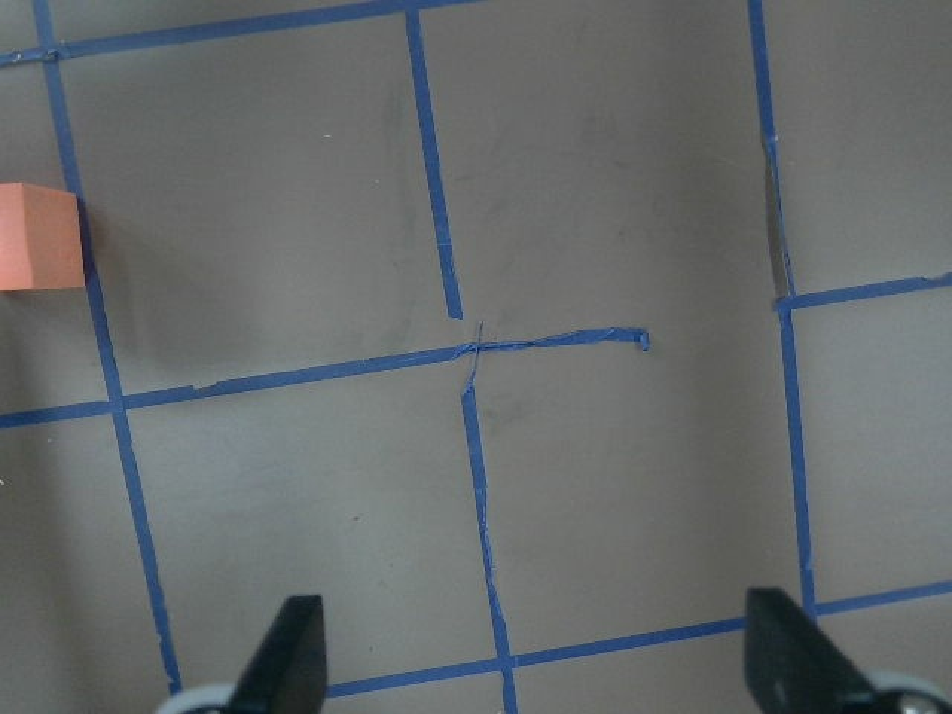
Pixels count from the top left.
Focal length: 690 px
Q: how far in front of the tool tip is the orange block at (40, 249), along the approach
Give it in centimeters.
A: I'd say 27.2 cm.
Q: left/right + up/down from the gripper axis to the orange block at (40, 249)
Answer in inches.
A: Shift 11.2 in left and 3.8 in up.
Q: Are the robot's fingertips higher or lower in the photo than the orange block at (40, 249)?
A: In the photo, the robot's fingertips appear lower than the orange block at (40, 249).
